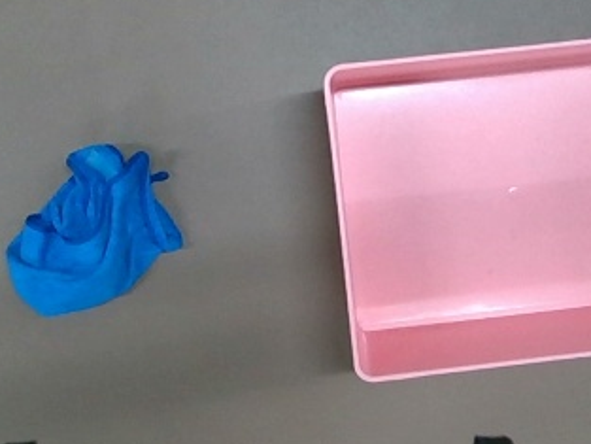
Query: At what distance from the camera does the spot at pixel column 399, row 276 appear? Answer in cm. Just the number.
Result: 64.8
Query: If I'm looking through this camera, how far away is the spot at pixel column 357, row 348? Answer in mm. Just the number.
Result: 576
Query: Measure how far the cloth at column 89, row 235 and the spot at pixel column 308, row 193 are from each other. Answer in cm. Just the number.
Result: 19.1
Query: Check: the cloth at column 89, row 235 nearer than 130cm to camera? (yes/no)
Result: yes
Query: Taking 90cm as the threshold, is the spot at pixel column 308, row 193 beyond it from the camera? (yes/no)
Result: no
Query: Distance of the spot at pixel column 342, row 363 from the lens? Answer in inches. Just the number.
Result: 26.0
